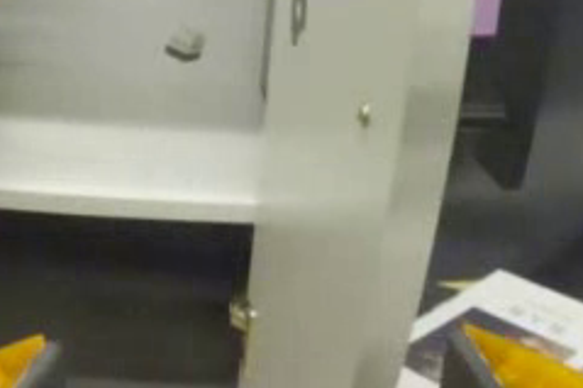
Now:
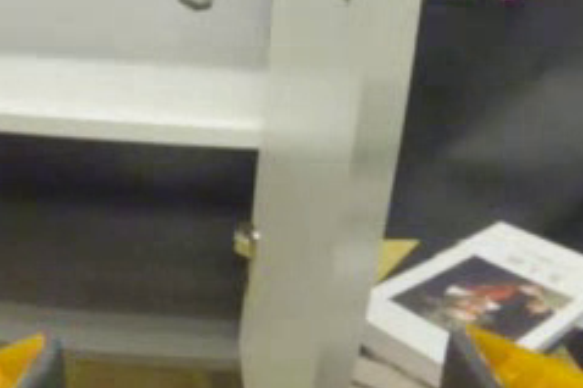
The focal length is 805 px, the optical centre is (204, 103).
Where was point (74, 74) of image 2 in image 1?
[58, 139]
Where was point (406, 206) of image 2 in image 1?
hidden
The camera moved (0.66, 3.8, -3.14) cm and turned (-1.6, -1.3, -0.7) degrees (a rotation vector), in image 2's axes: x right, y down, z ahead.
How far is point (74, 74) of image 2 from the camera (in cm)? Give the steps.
Match in image 1: (58, 139)
Lens distortion: too large to triangulate
Depth ≈ 60.9 cm
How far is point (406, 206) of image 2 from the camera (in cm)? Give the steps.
Match in image 1: hidden, so can't triangulate
Depth ≈ 120.0 cm
